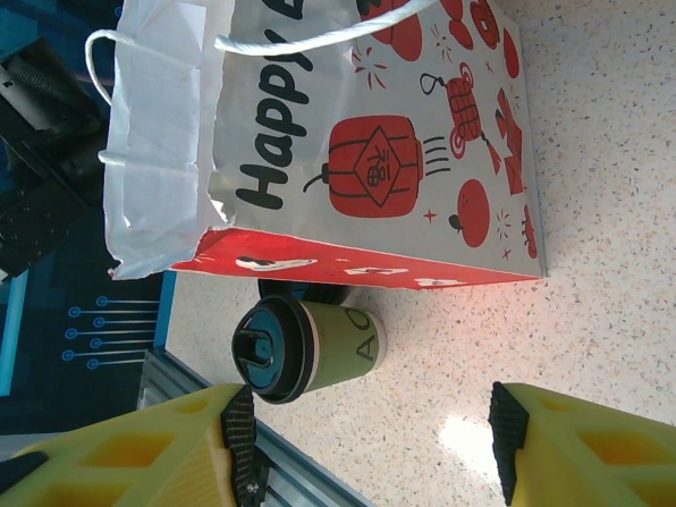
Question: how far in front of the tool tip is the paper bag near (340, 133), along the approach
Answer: 10.7 centimetres.

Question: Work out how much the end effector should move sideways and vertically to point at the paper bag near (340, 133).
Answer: 1.1 centimetres to the left and 3.2 centimetres up.

